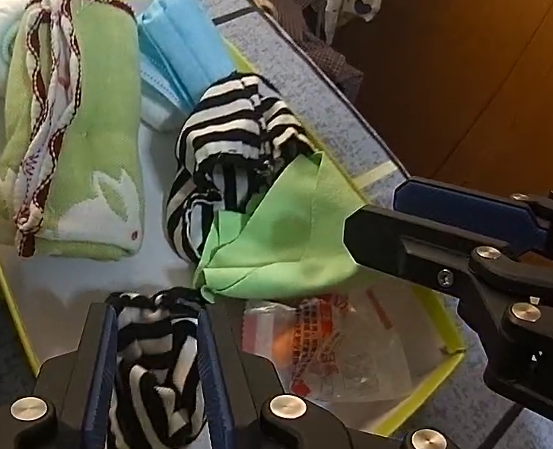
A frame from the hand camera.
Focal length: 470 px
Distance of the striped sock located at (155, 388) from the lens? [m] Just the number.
0.124
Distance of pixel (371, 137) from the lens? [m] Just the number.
0.286
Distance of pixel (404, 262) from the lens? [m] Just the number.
0.131
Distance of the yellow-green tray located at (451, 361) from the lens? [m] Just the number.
0.183
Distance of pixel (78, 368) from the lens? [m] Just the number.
0.086
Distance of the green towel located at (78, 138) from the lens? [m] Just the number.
0.156
